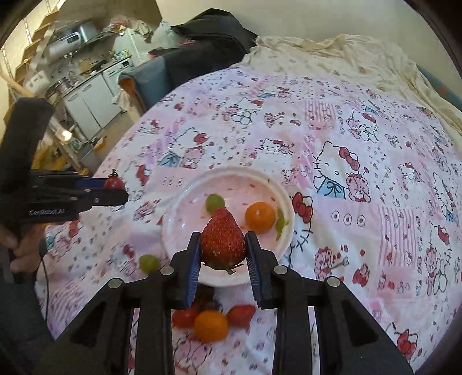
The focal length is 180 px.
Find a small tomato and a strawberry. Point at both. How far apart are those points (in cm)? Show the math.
Small tomato: pixel (184, 317), depth ≈ 17.5 cm
Strawberry: pixel (222, 241), depth ≈ 10.6 cm
Difference in the image plane ≈ 13.3 cm
Depth difference = 17.5 - 10.6 = 6.9 cm
Total distance = √(difference in the image plane² + depth difference²) = √(13.3² + 6.9²) = 15.0 cm
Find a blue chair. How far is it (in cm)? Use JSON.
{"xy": [162, 75], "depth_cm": 50.3}
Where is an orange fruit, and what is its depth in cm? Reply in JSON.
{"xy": [210, 326], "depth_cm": 15.6}
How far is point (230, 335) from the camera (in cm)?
16.7
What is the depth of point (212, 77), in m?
0.533
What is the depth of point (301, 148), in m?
0.316
